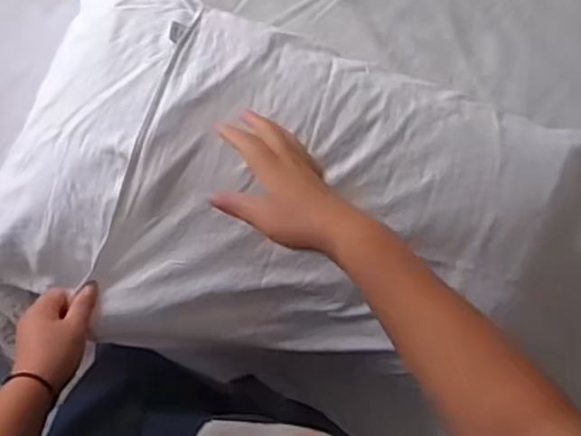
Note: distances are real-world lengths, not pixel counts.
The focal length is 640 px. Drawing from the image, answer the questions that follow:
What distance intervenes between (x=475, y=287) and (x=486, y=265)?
2.6cm

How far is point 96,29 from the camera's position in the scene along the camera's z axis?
694mm

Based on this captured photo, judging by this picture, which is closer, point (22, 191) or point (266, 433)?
point (266, 433)

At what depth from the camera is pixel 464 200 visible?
0.698 m

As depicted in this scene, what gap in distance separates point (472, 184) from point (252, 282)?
10.24 inches

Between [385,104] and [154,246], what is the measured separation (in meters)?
0.294

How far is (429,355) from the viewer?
46.5cm

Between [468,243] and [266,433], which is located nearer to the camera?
[266,433]

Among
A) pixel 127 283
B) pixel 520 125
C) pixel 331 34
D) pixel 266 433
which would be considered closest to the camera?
pixel 266 433

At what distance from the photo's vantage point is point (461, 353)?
45.5 centimetres

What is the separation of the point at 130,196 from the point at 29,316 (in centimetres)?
15.1

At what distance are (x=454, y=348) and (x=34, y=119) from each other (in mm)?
513

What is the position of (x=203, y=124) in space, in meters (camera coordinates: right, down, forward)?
(-0.090, -0.097, 0.659)

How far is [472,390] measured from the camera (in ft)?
1.457

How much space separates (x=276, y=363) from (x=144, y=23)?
0.423m

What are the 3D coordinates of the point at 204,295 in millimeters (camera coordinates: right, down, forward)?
(-90, 81, 677)

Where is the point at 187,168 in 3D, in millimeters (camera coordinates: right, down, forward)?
(-106, -51, 660)

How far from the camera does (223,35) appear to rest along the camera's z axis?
69.8 centimetres

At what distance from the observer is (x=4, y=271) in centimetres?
76.1

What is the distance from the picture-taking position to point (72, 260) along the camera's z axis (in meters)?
0.708

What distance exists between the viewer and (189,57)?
2.205ft

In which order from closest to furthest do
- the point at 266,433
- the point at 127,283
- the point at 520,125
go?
the point at 266,433 → the point at 127,283 → the point at 520,125

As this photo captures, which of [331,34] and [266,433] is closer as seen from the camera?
[266,433]
